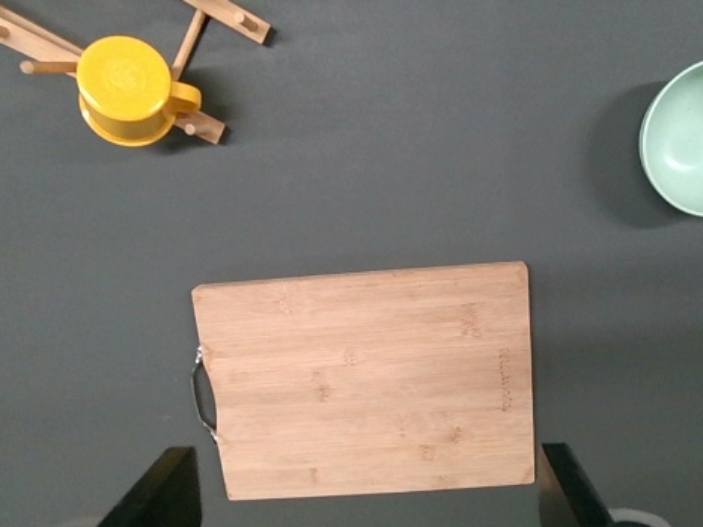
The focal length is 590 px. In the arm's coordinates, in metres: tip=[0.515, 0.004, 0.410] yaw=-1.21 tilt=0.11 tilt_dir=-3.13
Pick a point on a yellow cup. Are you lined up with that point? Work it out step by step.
Yellow cup: pixel (130, 97)
Spot straight below the gripper: (413, 244)
Gap right in the picture ≈ -0.212 m
Gap up in the picture ≈ 0.138 m
Picture right, in the arm's axes = (cos(yaw), sin(yaw)) = (cos(-1.21), sin(-1.21)) = (0.353, -0.936)
Picture up, in the arm's axes = (-sin(yaw), cos(yaw)) = (0.936, 0.353)
Move = gap right × picture right + gap up × picture up = -0.212 × (0.353, -0.936) + 0.138 × (0.936, 0.353) = (0.054, 0.247) m
Target = tip + move = (0.515, 0.004) + (0.054, 0.247) = (0.569, 0.251) m
Distance to move = √(0.054² + 0.247²) = 0.253 m
Lined up (within 0.02 m)? 0.253 ≥ 0.02, so no
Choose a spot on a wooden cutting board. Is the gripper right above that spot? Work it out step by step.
Wooden cutting board: pixel (375, 383)
Spot straight below the gripper: (413, 244)
Gap right in the picture ≈ -0.040 m
Gap up in the picture ≈ -0.140 m
Picture right, in the arm's axes = (cos(yaw), sin(yaw)) = (cos(-1.21), sin(-1.21)) = (0.353, -0.936)
Picture up, in the arm's axes = (-sin(yaw), cos(yaw)) = (0.936, 0.353)
Move = gap right × picture right + gap up × picture up = -0.040 × (0.353, -0.936) + (-0.140) × (0.936, 0.353) = (-0.145, -0.012) m
Target = tip + move = (0.515, 0.004) + (-0.145, -0.012) = (0.370, -0.008) m
Distance to move = √((-0.145)² + (-0.012)²) = 0.145 m
Lined up (within 0.02 m)? 0.145 ≥ 0.02, so no
